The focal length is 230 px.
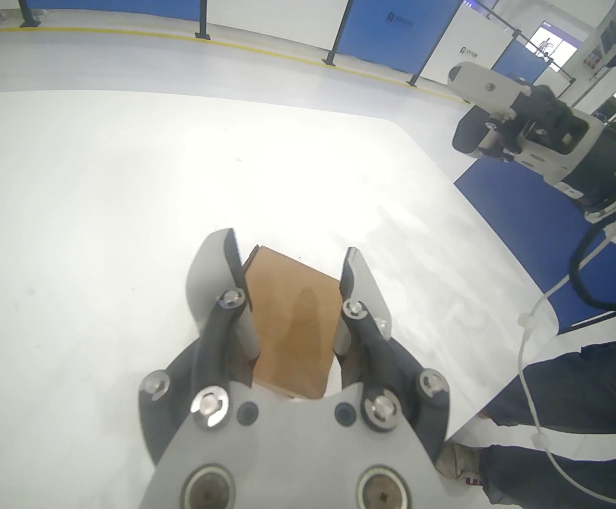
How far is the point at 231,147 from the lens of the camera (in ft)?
1.196

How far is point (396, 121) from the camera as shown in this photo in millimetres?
2435

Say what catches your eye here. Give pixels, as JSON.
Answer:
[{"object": "brown carton", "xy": [294, 324]}]

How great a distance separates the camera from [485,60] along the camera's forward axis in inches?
125.25

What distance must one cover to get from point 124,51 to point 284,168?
2496mm

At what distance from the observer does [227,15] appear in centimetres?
211.9

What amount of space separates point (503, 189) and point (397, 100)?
3.023 meters

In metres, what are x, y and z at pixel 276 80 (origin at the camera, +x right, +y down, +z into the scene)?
(-0.213, -1.654, 2.139)

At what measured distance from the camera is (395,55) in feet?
9.386

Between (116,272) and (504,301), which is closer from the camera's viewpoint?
(116,272)

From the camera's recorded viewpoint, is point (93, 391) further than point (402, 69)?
No

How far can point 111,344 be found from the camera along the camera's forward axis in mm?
184

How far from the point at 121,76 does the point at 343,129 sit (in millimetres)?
1988

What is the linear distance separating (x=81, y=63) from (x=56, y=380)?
2475mm

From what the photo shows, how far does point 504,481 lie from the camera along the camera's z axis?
0.579 metres

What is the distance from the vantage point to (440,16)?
2.540 metres

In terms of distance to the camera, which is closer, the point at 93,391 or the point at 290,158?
the point at 93,391

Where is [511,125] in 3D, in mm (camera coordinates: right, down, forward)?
(155, -94, 157)
